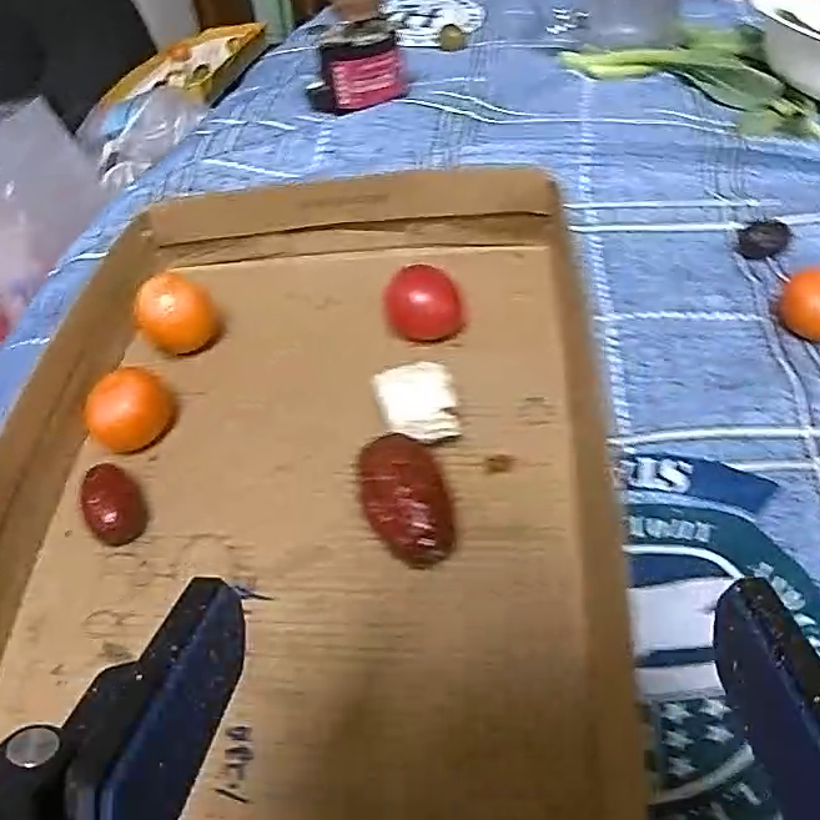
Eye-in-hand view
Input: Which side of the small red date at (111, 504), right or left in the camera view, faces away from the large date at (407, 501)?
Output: left
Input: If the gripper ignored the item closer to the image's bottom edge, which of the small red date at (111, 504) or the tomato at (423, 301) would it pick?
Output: the tomato
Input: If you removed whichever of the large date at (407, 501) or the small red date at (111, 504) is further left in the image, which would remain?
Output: the large date
